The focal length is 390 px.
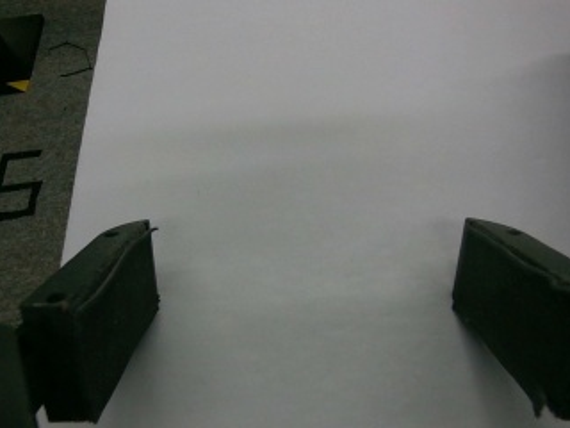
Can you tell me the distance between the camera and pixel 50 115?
40.78 inches

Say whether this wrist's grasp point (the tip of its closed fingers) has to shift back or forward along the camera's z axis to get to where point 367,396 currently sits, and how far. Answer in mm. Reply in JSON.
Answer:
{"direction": "back", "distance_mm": 22}

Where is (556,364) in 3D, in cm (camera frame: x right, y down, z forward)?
(4.4, 2.5, 6.4)

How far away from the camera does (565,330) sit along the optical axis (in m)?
0.062

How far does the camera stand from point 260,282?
0.106 metres

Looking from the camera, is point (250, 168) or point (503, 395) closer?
point (503, 395)

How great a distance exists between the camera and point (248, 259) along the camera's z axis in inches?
4.30

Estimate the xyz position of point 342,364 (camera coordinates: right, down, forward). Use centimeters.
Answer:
(1.4, 3.7, 9.5)

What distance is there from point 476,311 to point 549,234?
4.9cm

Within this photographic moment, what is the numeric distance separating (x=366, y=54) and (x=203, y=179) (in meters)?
0.082

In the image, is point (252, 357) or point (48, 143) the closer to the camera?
point (252, 357)

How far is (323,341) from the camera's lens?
98 millimetres

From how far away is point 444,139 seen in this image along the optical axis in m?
0.130

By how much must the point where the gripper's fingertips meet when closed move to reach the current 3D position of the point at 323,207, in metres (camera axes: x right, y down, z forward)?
(0.005, -0.009, 0.004)

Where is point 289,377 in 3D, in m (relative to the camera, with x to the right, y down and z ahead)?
(0.001, 0.040, 0.094)

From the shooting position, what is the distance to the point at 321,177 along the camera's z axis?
0.404ft

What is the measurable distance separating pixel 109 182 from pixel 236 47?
0.246 feet

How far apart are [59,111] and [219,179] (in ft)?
3.710

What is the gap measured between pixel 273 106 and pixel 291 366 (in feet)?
0.289

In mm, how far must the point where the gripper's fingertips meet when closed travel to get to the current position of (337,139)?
38

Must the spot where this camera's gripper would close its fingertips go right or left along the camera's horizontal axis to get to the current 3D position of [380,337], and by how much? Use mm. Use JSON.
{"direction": "right", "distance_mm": 18}

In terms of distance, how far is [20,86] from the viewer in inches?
42.46

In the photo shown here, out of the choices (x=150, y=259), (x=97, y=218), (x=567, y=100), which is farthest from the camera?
(x=567, y=100)

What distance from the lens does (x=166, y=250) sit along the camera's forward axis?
0.111 metres

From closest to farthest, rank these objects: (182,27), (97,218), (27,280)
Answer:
1. (97,218)
2. (182,27)
3. (27,280)

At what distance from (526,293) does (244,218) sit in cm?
7.3
